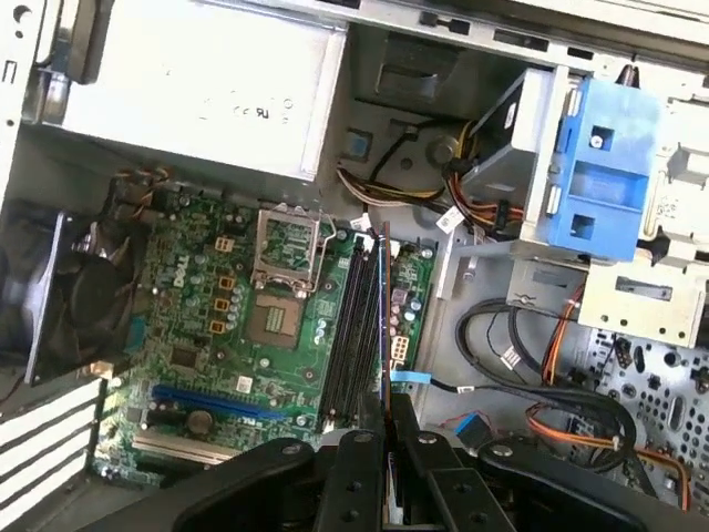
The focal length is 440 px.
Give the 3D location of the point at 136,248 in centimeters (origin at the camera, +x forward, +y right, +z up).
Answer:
(30.0, -15.1, 1.5)

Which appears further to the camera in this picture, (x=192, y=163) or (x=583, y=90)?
(x=192, y=163)

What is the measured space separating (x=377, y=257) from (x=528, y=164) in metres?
0.148

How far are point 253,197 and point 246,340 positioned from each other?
0.117 metres

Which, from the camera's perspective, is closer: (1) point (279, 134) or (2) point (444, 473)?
(2) point (444, 473)

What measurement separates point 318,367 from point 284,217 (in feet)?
0.412

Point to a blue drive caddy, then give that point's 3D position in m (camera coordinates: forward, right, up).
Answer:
(604, 177), at (0.212, 0.122, 0.046)

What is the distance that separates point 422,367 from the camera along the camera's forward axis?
1.227 ft

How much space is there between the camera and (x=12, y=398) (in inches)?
9.82

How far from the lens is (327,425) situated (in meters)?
0.345

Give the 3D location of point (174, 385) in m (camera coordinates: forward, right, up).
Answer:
(0.361, -0.150, -0.094)

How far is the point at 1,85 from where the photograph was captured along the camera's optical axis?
0.200 meters

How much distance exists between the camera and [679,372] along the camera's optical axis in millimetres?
271

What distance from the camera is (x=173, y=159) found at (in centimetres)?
23.7

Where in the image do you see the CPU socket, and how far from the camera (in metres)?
(286, 277), 0.353 metres

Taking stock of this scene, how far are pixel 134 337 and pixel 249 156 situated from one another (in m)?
0.215

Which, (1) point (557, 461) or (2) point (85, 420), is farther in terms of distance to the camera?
(2) point (85, 420)

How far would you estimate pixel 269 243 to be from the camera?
0.359 metres

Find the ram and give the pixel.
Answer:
[384,321]

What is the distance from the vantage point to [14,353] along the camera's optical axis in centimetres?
22.3
